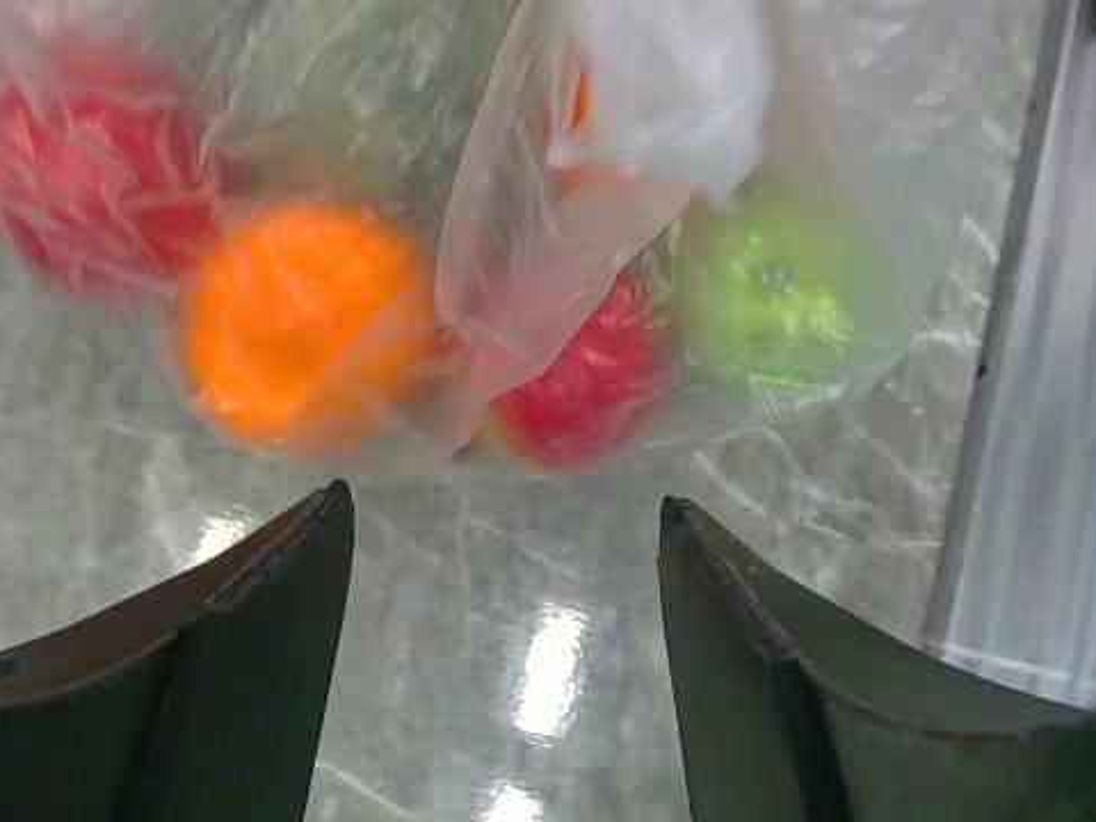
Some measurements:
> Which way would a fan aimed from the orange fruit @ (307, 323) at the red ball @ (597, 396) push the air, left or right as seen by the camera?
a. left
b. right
b.
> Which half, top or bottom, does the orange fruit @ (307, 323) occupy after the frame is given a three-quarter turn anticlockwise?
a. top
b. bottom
a.
